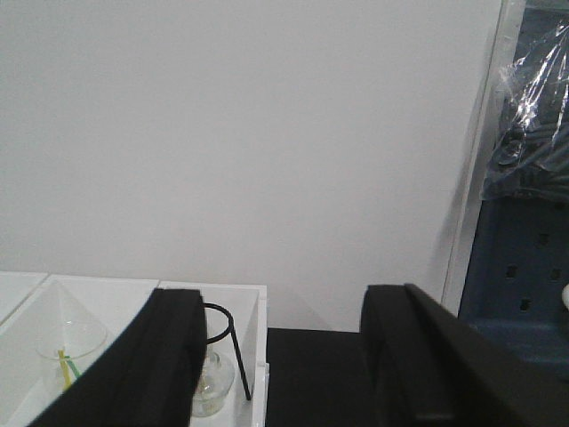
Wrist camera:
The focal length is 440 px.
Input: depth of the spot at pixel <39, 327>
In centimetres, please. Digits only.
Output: 58.9
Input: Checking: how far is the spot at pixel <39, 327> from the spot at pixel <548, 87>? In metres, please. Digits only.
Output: 0.740
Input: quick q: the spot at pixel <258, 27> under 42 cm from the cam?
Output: no
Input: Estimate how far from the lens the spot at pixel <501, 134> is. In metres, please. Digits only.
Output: 0.584
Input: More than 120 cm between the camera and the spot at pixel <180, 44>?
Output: no
